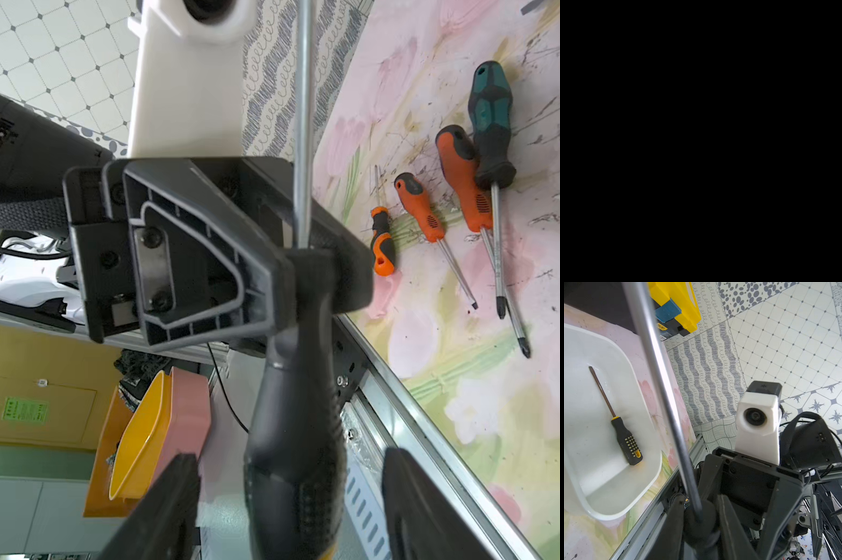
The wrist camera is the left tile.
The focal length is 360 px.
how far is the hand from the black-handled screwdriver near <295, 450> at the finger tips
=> About 0.009 m.
